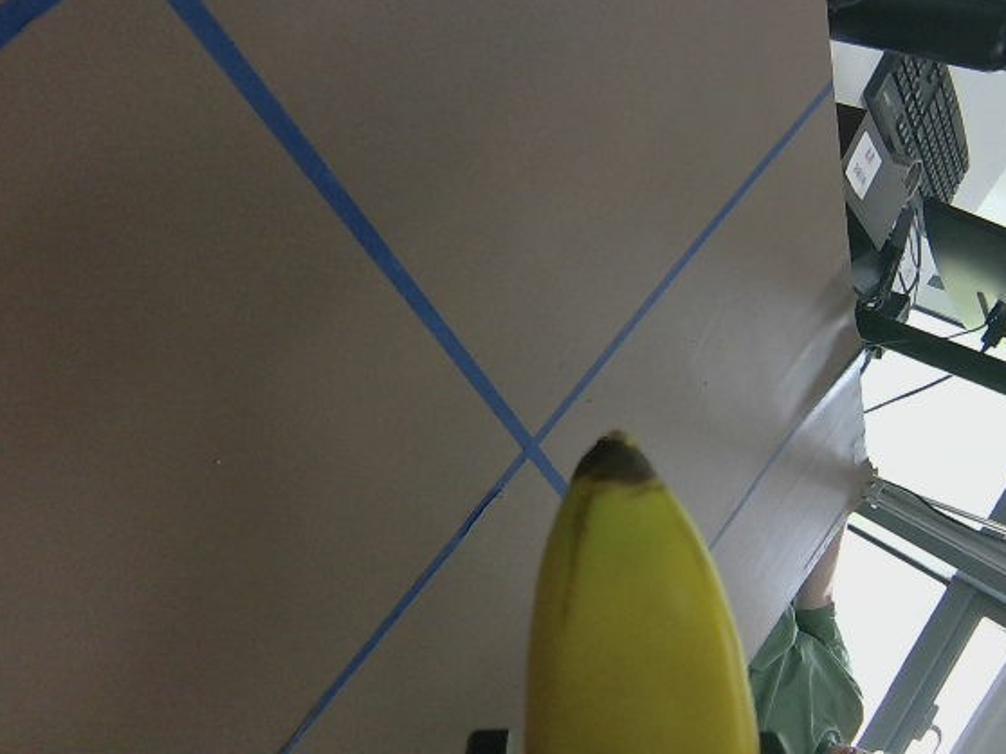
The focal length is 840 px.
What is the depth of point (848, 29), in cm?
84.0
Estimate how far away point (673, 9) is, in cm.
51.1
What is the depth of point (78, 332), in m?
0.324
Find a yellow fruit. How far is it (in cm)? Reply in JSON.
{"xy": [635, 671], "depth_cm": 13.2}
